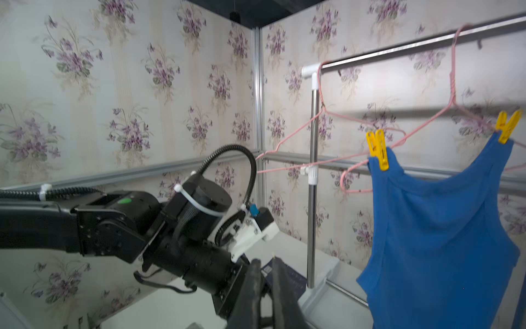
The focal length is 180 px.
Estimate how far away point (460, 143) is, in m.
0.508
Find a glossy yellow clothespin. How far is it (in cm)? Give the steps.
Pixel: (375, 137)
Endpoints: (374, 133), (382, 170)
Apparent size = √((382 − 374)² + (170 − 133)²) = 38 px
Real size ≈ 5.3 cm
Distance = focal length × real size ÷ apparent size = 180 × 5.3 ÷ 38 = 25.1 cm
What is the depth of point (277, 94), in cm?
88.7
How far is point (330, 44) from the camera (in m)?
0.705
